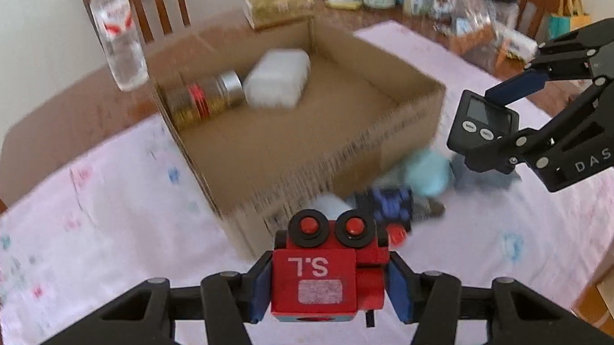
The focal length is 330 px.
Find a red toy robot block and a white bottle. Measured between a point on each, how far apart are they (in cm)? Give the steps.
Red toy robot block: pixel (329, 267), depth ≈ 13.2 cm
White bottle: pixel (111, 10), depth ≈ 37.2 cm
Offset across the image ≈ 44.3 cm
Depth offset = 37.2 - 13.2 = 24.0 cm
Straight-line distance = √(offset across the image² + depth offset²) = √(44.3² + 24.0²) = 50.4 cm
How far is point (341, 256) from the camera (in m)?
0.134
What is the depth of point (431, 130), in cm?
34.7
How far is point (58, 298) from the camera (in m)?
0.239
